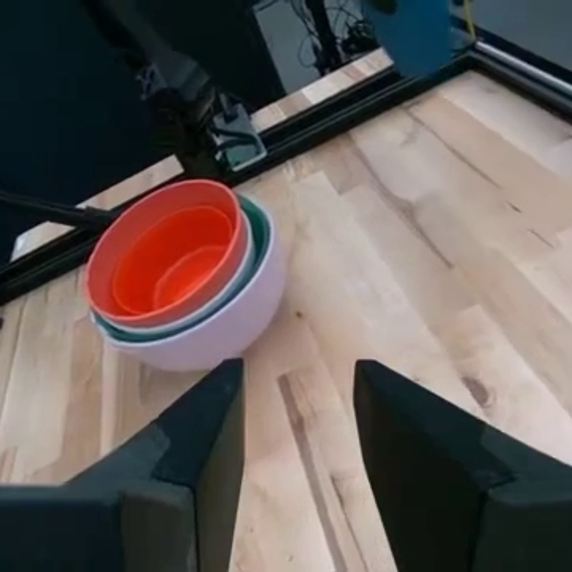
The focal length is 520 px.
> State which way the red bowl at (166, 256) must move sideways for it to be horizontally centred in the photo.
Right.
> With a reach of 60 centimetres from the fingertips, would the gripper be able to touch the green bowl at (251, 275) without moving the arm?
Yes.
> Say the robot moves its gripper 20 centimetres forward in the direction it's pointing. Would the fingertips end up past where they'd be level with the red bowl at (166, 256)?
No.
